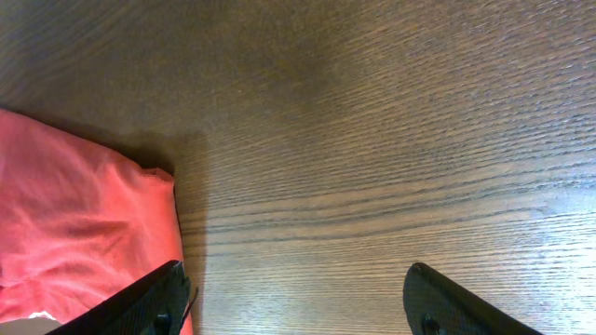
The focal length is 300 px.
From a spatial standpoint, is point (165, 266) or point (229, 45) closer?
point (165, 266)

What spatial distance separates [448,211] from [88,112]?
0.880ft

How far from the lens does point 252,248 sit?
0.211 m

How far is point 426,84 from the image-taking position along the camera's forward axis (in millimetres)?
143

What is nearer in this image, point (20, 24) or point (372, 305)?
point (372, 305)

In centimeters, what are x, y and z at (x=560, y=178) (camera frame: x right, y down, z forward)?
(11.7, 0.5, 13.2)

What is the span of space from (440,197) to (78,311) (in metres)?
0.342

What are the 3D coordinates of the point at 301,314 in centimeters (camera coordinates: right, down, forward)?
(0.4, 10.3, 21.0)

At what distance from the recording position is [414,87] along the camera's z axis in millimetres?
145

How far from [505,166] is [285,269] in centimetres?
14.2

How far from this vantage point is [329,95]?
0.162m

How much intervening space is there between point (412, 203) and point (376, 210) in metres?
0.019

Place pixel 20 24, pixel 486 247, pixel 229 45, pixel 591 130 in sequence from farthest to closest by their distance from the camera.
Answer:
pixel 20 24 → pixel 229 45 → pixel 486 247 → pixel 591 130

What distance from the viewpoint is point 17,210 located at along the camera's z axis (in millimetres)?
286

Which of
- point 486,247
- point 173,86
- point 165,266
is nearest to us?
point 165,266

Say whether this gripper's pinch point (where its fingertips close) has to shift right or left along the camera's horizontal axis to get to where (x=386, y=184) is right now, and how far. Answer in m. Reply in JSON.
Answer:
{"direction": "right", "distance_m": 0.050}

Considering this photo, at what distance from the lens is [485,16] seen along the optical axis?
127 millimetres

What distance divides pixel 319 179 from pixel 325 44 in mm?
74

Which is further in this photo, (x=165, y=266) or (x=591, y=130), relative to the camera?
(x=591, y=130)

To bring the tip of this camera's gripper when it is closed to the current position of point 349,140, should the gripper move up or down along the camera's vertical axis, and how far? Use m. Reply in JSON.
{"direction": "up", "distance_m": 0.049}

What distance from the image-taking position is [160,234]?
22.3 centimetres

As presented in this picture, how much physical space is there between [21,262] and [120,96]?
0.221 meters

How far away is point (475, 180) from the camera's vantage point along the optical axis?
0.146 metres

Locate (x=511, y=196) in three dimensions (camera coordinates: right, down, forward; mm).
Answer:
(102, 14, 141)

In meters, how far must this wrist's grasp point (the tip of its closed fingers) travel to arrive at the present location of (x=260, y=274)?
0.130

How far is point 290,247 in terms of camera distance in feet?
0.651

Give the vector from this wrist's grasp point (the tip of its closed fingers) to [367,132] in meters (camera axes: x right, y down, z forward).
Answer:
(0.038, -0.053, 0.065)
